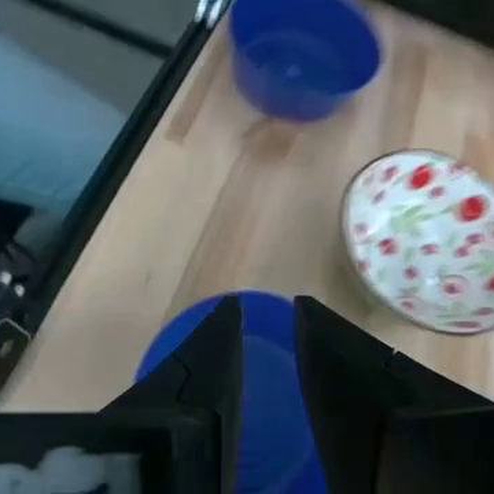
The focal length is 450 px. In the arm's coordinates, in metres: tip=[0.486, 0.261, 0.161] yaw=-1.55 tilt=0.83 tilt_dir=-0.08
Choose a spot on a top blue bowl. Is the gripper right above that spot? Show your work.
Top blue bowl: at (306, 41)
Where the gripper would land: (222, 406)
Error right in the picture ≈ 0.062 m
Error up in the picture ≈ 0.274 m
Picture right, in the arm's axes = (cos(yaw), sin(yaw)) = (cos(-1.55), sin(-1.55)) = (0.021, -1.000)
Picture up, in the arm's axes = (-sin(yaw), cos(yaw)) = (1.000, 0.021)
Move = error right * picture right + error up * picture up = 0.062 * (0.021, -1.000) + 0.274 * (1.000, 0.021) = (0.275, -0.056) m
Goal = tip + move = (0.486, 0.261) + (0.275, -0.056) = (0.761, 0.205) m
Distance to move = sqrt(0.275^2 + (-0.056)^2) = 0.281 m
Lined up (within 0.02 m)? 0.281 >= 0.02, so no
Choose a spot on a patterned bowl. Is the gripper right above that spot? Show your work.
Patterned bowl: at (431, 224)
Where the gripper would land: (222, 406)
Error right in the picture ≈ 0.144 m
Error up in the picture ≈ 0.121 m
Picture right, in the arm's axes = (cos(yaw), sin(yaw)) = (cos(-1.55), sin(-1.55)) = (0.021, -1.000)
Picture up, in the arm's axes = (-sin(yaw), cos(yaw)) = (1.000, 0.021)
Move = error right * picture right + error up * picture up = 0.144 * (0.021, -1.000) + 0.121 * (1.000, 0.021) = (0.124, -0.141) m
Goal = tip + move = (0.486, 0.261) + (0.124, -0.141) = (0.610, 0.120) m
Distance to move = sqrt(0.124^2 + (-0.141)^2) = 0.188 m
Lined up (within 0.02 m)? 0.188 >= 0.02, so no
